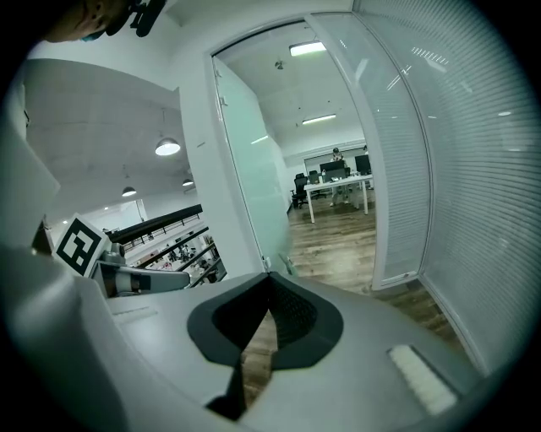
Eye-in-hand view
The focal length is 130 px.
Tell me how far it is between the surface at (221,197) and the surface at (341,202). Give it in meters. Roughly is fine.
3.8 meters.
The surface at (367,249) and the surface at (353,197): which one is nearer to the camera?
The surface at (367,249).
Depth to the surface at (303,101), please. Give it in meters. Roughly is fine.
3.4 meters.
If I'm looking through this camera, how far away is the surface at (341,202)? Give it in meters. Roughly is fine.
3.7 meters.
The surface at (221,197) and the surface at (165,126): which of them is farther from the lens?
The surface at (165,126).
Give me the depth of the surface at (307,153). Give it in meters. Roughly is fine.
4.7 meters.
